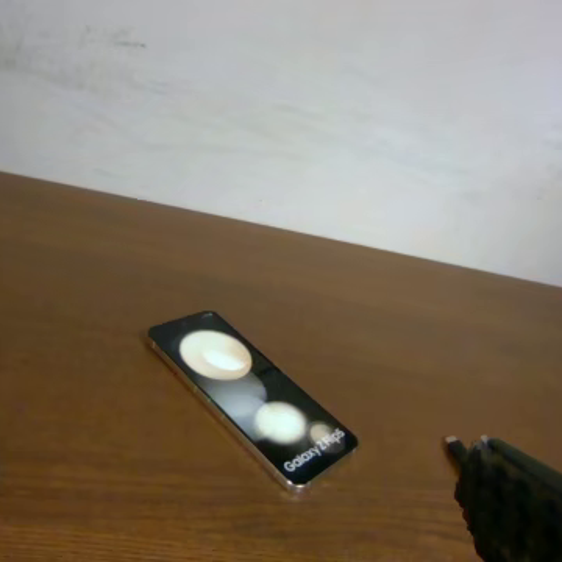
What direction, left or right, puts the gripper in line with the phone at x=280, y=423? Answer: Right.
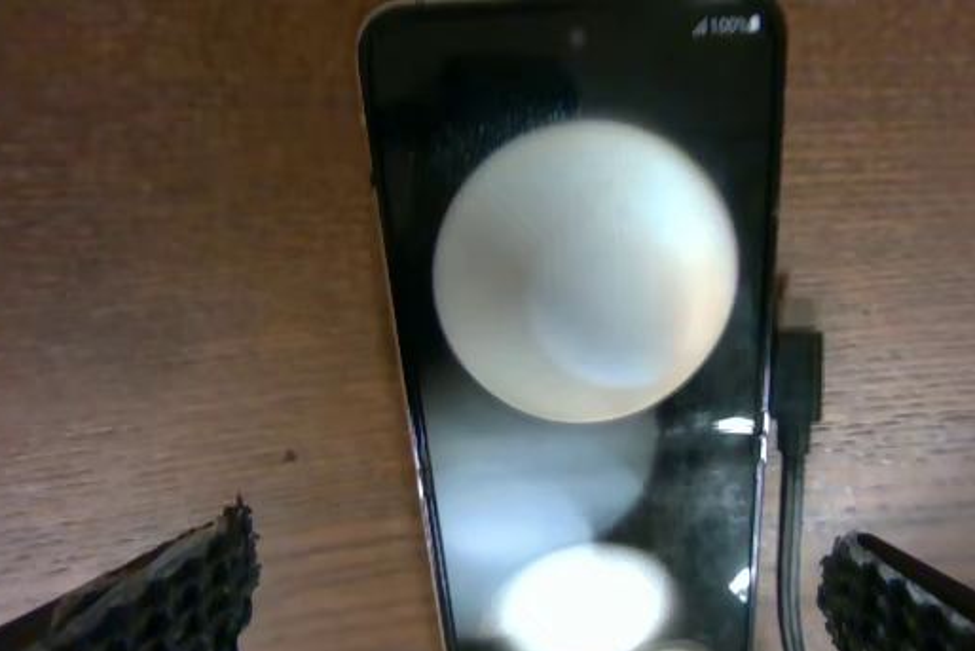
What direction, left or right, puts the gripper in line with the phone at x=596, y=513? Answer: Right.
